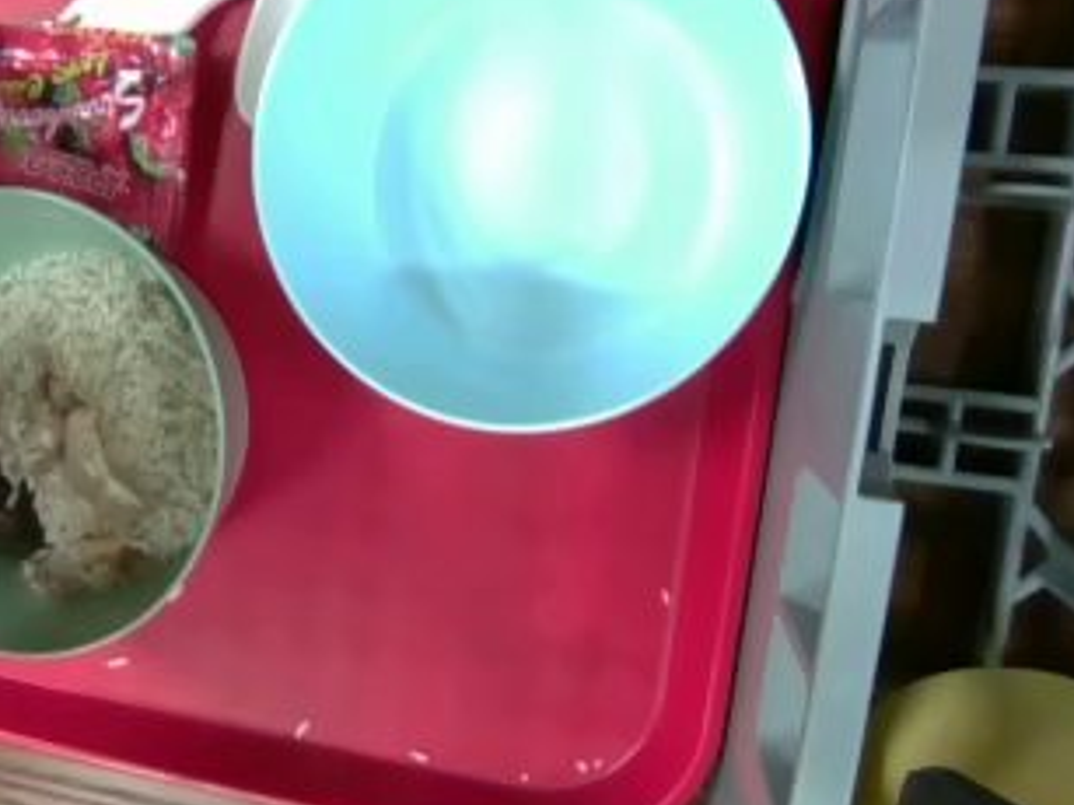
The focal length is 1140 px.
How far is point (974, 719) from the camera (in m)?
0.232
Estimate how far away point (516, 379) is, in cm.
27.2
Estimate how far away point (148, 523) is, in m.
0.306
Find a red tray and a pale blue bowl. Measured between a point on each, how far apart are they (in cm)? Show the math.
Red tray: pixel (432, 666), depth: about 31.1 cm
Pale blue bowl: pixel (533, 113), depth: about 28.5 cm
Offset across the image: about 14.7 cm
Depth offset = 31.1 - 28.5 = 2.6 cm
Distance = sqrt(offset across the image^2 + depth offset^2) = sqrt(14.7^2 + 2.6^2) = 14.9 cm
